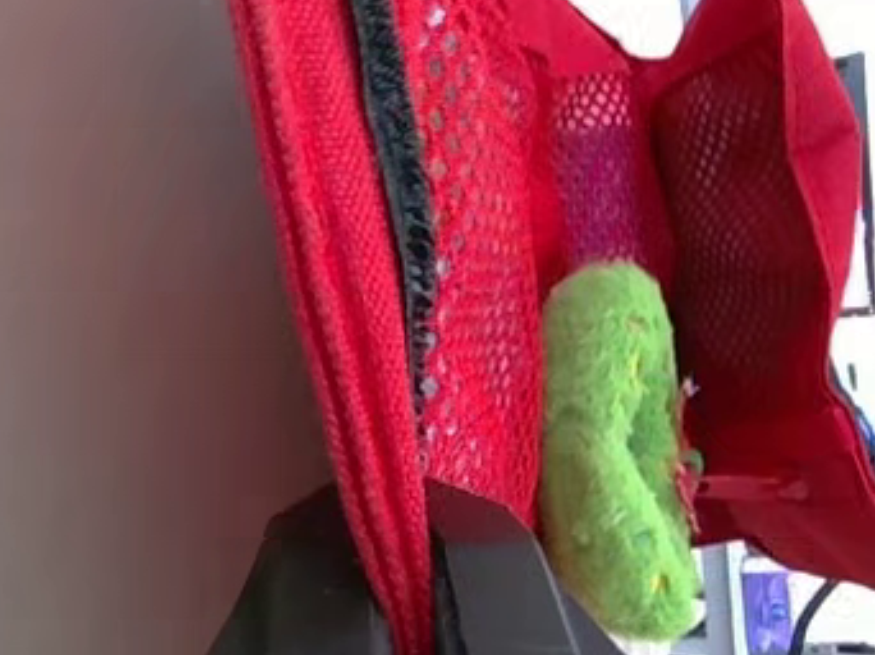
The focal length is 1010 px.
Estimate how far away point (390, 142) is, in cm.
8.2
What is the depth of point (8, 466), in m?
0.09
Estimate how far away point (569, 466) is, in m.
0.19
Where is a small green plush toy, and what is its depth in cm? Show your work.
Position in the image: (615, 515)
Edge pixels: (592, 268), (629, 634)
Span in the image = sqrt((629 - 592)^2 + (634 - 268)^2) = 368 px
True span ≈ 7.5 cm
Depth = focal length * true span / span in the image = 1010 * 7.5 / 368 = 20.6 cm
